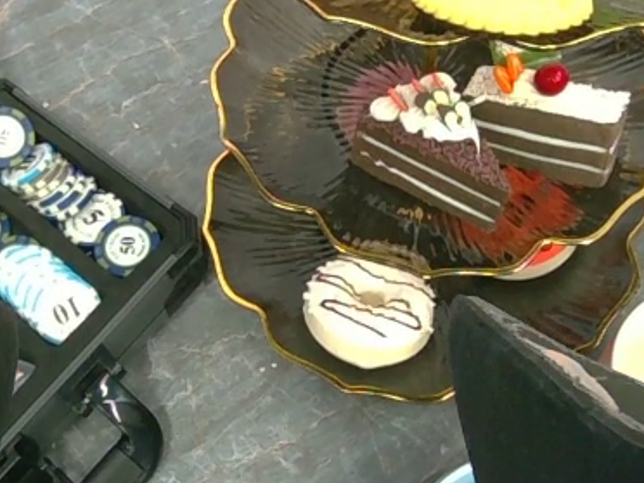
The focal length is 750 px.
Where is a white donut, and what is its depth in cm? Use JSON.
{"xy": [366, 300], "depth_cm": 40.0}
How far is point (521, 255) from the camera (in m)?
0.30
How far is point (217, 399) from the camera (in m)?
0.43
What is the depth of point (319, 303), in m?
0.39
